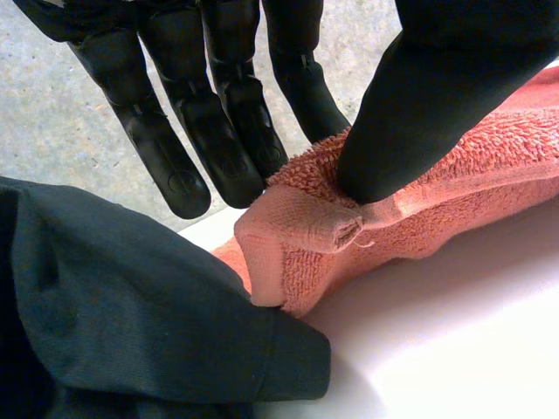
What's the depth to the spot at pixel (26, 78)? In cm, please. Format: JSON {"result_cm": 50.0}
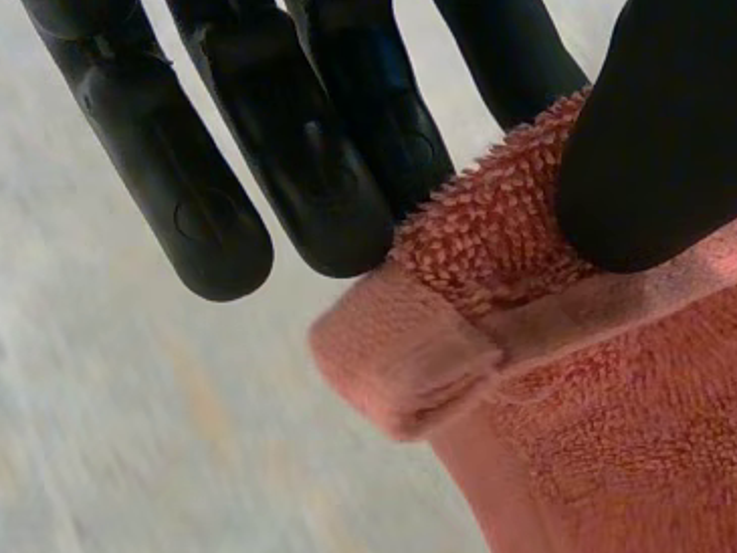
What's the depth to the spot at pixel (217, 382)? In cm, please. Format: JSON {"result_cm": 57.5}
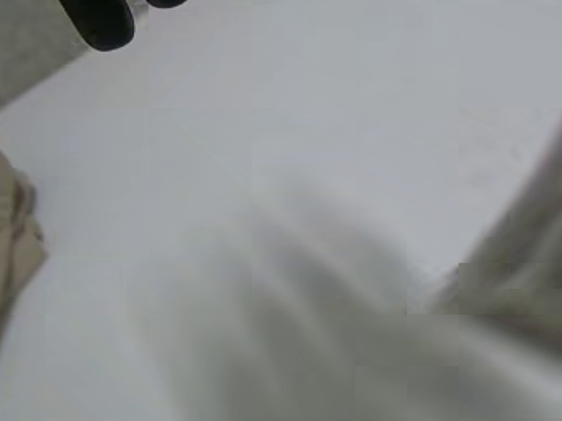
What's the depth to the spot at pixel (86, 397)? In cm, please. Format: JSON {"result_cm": 28.4}
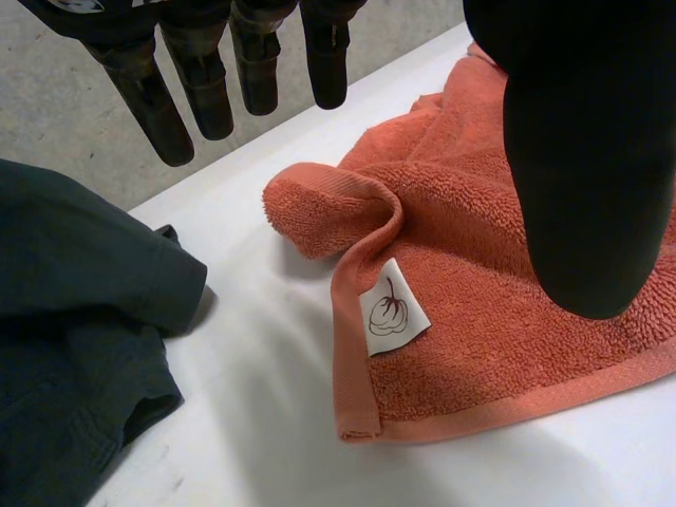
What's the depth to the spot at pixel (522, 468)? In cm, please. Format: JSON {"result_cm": 13.7}
